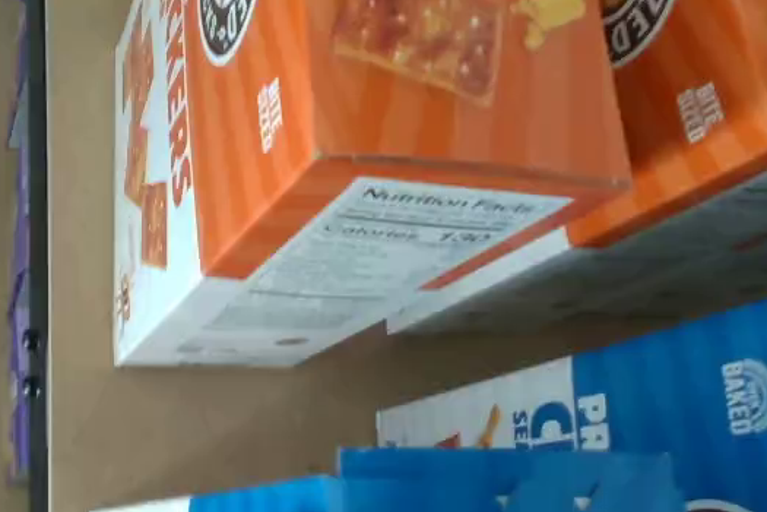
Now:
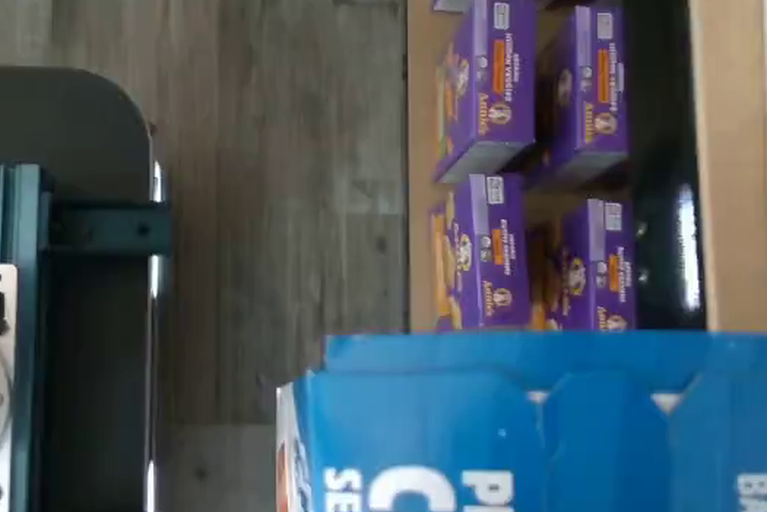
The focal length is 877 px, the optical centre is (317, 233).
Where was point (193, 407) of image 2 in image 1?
out of view
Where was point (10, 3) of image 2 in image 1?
out of view
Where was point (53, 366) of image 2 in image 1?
out of view
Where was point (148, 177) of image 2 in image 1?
out of view
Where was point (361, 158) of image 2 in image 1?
out of view
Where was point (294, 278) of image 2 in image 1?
out of view
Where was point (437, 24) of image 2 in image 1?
[13, 161]
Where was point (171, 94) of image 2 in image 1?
out of view
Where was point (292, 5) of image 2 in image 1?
out of view
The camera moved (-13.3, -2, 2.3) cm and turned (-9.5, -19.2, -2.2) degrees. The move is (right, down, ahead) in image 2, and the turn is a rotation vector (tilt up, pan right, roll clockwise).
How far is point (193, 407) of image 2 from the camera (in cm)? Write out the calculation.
In image 1: out of view, so can't triangulate
Depth by eye ≈ 100.4 cm
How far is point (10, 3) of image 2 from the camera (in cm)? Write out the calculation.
In image 1: out of view, so can't triangulate
Depth by eye ≈ 106.4 cm
